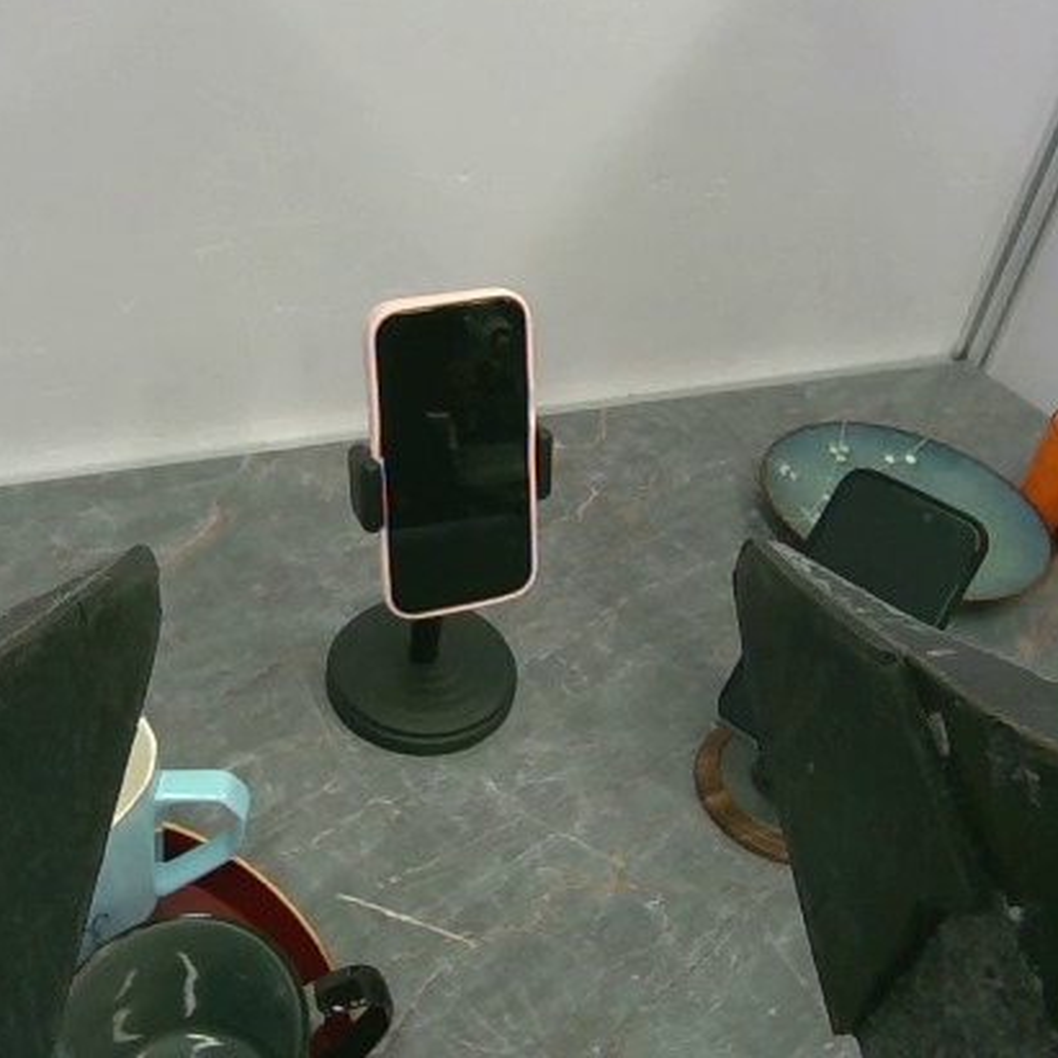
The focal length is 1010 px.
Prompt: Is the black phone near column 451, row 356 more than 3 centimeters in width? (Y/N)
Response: Y.

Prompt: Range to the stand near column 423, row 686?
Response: 57.3 centimeters.

